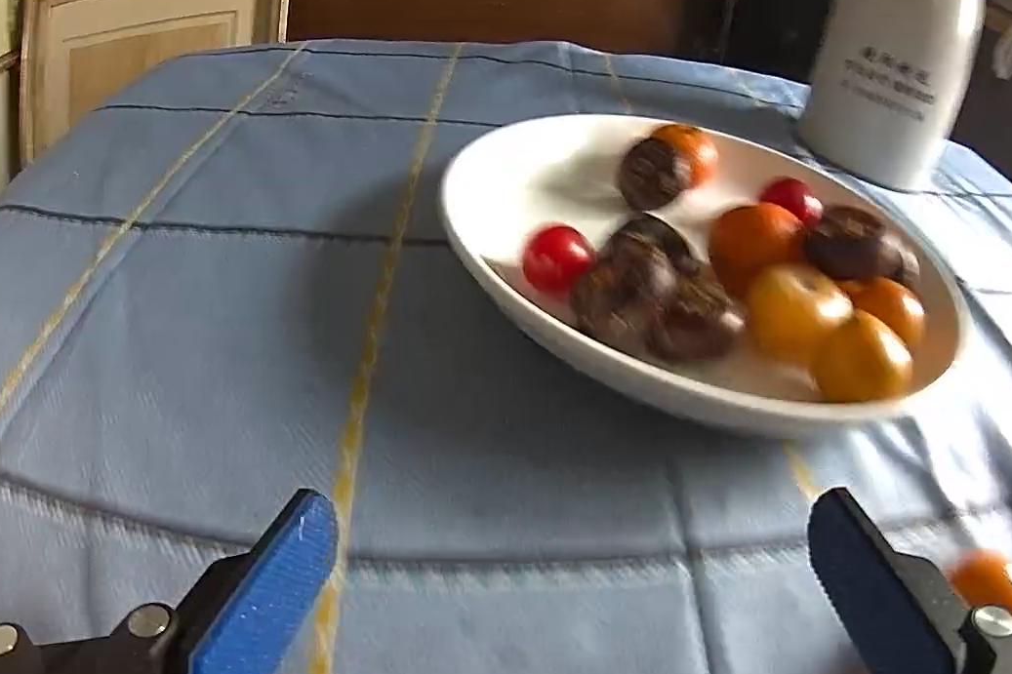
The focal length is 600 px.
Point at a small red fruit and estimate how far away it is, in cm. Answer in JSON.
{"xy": [560, 256], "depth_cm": 23.0}
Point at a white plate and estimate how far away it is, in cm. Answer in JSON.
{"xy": [528, 176], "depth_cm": 31.4}
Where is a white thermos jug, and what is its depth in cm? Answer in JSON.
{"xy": [891, 74], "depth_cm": 41.4}
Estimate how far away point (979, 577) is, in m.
0.141
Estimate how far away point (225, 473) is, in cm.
16.7
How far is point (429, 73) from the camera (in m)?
0.486
